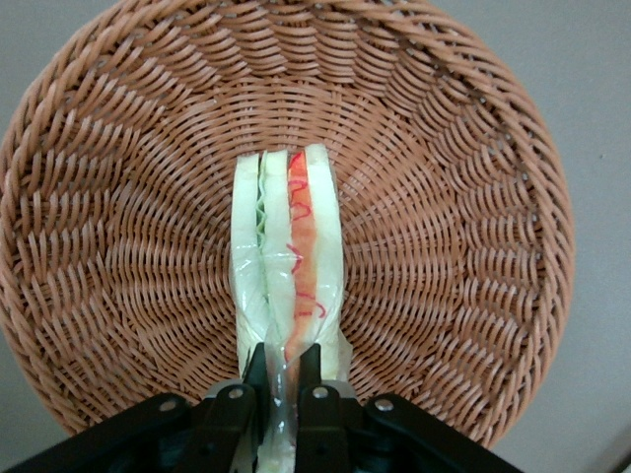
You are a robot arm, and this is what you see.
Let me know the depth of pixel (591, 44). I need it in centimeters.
21.9cm
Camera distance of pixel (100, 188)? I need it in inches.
8.6in
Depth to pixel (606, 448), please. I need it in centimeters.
27.2cm
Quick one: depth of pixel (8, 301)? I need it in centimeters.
19.5cm
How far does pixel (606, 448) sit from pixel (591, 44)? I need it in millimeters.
270mm
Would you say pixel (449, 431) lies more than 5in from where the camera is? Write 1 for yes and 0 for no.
0
